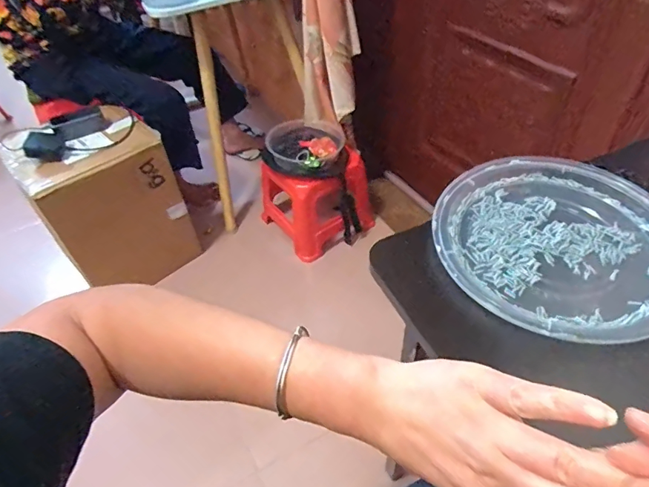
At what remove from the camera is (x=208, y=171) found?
1.722 metres

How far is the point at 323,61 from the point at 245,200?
604mm

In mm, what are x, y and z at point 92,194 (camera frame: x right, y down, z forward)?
(-667, -142, 1293)

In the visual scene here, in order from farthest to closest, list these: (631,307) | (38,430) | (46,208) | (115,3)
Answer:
(115,3), (46,208), (631,307), (38,430)

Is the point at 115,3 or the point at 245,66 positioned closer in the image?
the point at 115,3

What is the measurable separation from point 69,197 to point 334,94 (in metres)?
0.856

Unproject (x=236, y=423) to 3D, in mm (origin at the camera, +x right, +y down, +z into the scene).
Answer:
(-222, 453, 1131)

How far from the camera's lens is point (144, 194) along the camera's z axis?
4.412ft

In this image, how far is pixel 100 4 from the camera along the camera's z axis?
1.592m

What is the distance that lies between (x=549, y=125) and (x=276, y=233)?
3.026ft

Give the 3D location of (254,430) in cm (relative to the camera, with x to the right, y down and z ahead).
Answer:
(-17.6, 46.7, 112.4)

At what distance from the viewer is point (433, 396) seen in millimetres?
239

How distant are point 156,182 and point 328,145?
0.530 metres

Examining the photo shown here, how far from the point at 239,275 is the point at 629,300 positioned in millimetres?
1237

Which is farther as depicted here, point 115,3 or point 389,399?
point 115,3

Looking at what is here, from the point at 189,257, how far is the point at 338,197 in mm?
604

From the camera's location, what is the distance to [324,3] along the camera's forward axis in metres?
1.374

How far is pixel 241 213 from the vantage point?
1722mm

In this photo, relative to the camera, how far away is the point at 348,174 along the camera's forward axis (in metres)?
1.379

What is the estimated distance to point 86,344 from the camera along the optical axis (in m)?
0.292

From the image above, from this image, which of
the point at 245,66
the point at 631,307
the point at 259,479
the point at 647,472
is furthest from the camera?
the point at 245,66

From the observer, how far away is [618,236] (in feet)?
1.492

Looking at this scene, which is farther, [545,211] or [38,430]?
[545,211]
